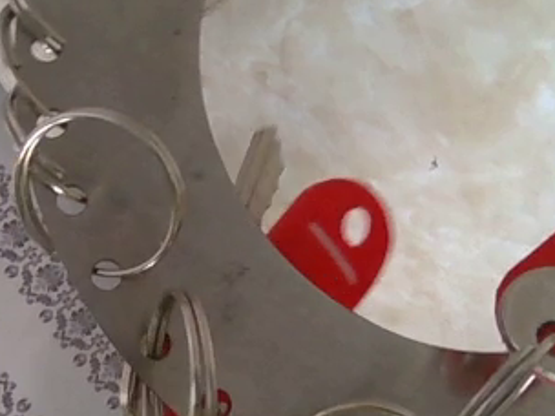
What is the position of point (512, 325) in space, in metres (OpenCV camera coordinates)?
(0.034, 0.018, 0.112)

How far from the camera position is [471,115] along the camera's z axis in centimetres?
32.3

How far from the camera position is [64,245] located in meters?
0.103

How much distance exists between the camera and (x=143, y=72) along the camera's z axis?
108mm

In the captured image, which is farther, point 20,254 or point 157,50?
point 20,254

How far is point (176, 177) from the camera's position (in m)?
0.106

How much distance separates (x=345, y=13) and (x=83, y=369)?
1.745 ft

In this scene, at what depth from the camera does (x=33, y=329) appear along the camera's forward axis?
0.725m

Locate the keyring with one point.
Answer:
(199,371)

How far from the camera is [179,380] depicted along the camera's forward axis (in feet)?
0.332

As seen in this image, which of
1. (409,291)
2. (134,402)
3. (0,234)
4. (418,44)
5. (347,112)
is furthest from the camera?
(0,234)

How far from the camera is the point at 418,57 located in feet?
1.068

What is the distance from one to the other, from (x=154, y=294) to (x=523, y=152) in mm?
245

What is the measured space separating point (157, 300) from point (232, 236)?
0.048ft

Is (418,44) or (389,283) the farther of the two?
(389,283)

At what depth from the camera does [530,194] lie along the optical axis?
32.6cm

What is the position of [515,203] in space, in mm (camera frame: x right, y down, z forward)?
(102, -1, 334)

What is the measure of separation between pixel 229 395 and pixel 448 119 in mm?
254
